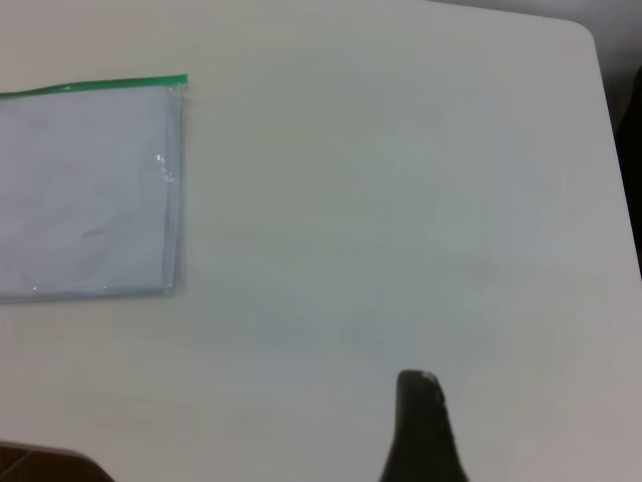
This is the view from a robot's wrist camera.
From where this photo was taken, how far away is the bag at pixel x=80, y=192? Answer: Roughly 54.3 cm.
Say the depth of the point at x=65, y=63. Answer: Estimated at 61.5 cm.
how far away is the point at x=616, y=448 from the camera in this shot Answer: It's roughly 45.6 cm from the lens.
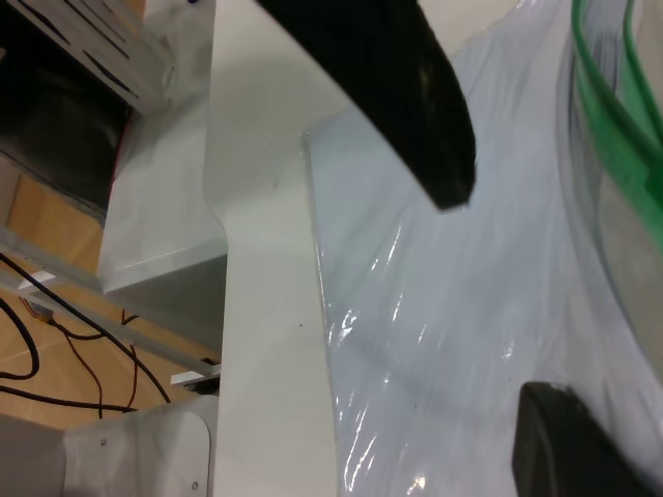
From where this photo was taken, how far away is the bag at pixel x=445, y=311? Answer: Roughly 29.0 cm.
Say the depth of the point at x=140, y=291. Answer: Estimated at 102.6 cm.
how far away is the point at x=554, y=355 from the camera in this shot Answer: It's roughly 25.4 cm from the lens.
